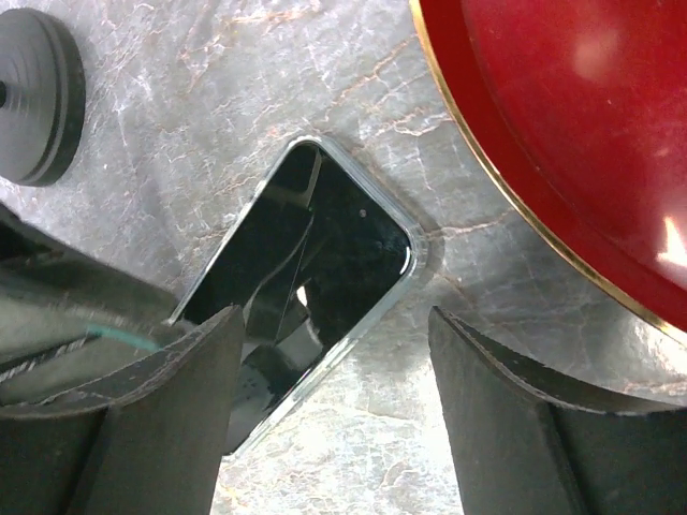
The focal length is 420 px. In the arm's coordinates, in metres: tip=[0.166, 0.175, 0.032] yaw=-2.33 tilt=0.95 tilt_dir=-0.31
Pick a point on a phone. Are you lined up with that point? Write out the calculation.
Phone: at (320, 254)
Going straight down, the gripper lands at: (353, 311)
Offset right in the image ≈ -0.014 m
Offset up in the image ≈ 0.022 m
Image right, in the arm's axes = (cos(yaw), sin(yaw)) = (cos(-2.33), sin(-2.33)) = (-0.688, -0.725)
Image up, in the arm's axes = (-sin(yaw), cos(yaw)) = (0.725, -0.688)
Move = offset right × image right + offset up × image up = -0.014 × (-0.688, -0.725) + 0.022 × (0.725, -0.688) = (0.026, -0.005) m
New position = tip + move = (0.166, 0.175) + (0.026, -0.005) = (0.192, 0.170) m
Distance to move = √(0.026² + (-0.005)²) = 0.026 m
Lined up (within 0.02 m)? 0.026 ≥ 0.02, so no
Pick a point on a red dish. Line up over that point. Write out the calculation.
Red dish: at (564, 91)
Going straight down, the gripper lands at: (353, 311)
Offset right in the image ≈ 0.070 m
Offset up in the image ≈ 0.072 m
Image right, in the arm's axes = (cos(yaw), sin(yaw)) = (cos(-2.33), sin(-2.33)) = (-0.688, -0.725)
Image up, in the arm's axes = (-sin(yaw), cos(yaw)) = (0.725, -0.688)
Move = offset right × image right + offset up × image up = 0.070 × (-0.688, -0.725) + 0.072 × (0.725, -0.688) = (0.004, -0.100) m
New position = tip + move = (0.166, 0.175) + (0.004, -0.100) = (0.170, 0.075) m
Distance to move = √(0.004² + (-0.100)²) = 0.100 m
Lined up already (within 0.02 m)? 0.100 ≥ 0.02, so no
